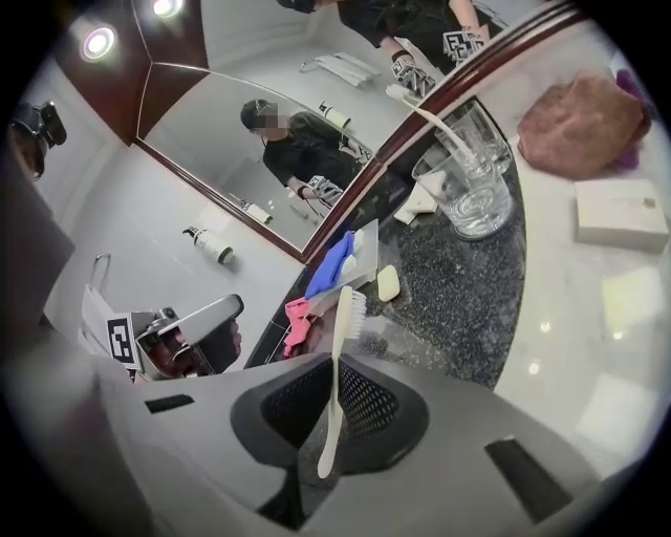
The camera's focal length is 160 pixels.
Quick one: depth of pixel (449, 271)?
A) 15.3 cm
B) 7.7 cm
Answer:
A
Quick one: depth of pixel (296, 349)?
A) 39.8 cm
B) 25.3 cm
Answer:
A
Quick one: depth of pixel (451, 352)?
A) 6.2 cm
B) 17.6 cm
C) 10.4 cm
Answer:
C
